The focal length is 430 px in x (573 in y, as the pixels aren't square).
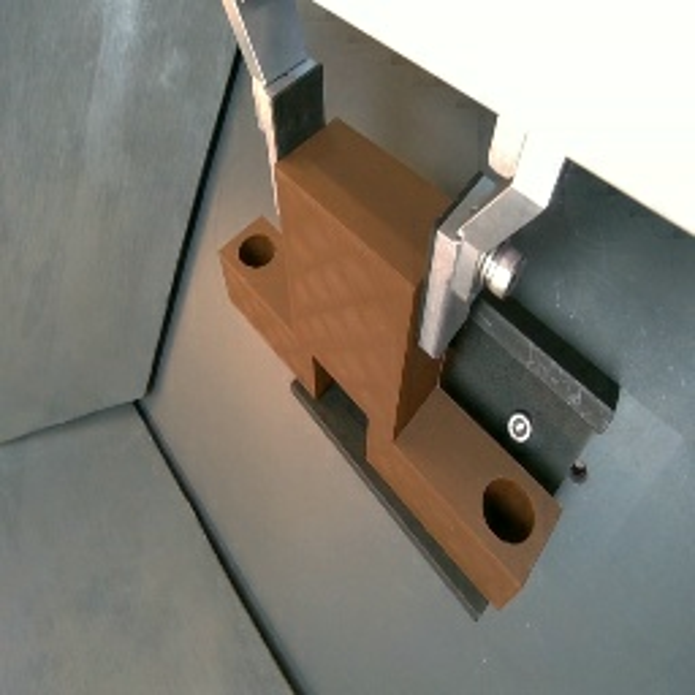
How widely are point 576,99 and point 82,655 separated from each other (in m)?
0.371

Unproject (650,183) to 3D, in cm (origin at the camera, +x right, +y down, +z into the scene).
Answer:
(4.5, -1.8, 6.1)

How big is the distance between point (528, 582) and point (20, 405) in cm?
40.0

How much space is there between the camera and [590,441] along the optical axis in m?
0.178

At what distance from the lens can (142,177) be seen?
0.300m

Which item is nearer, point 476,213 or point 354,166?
point 476,213

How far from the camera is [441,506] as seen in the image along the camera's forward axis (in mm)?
163

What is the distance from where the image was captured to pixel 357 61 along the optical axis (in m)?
0.233

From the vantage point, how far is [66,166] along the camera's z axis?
0.295m

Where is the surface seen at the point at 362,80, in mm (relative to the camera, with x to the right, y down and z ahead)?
(12, -110, 232)

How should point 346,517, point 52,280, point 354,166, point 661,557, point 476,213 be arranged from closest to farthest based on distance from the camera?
1. point 476,213
2. point 354,166
3. point 661,557
4. point 346,517
5. point 52,280

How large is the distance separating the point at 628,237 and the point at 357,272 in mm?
115

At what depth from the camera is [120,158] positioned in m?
0.295

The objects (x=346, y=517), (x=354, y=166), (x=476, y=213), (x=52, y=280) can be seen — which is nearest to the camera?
(x=476, y=213)

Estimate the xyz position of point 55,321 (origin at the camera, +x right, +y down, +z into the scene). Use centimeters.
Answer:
(-22.7, -1.5, 33.5)

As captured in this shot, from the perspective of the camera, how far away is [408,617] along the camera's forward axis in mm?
232

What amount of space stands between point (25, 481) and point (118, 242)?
0.180 metres

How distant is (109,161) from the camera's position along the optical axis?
0.295 meters

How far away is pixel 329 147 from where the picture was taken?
14.7 cm

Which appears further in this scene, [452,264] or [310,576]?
[310,576]

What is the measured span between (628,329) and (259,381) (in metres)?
0.211

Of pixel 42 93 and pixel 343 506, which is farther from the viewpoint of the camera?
pixel 42 93
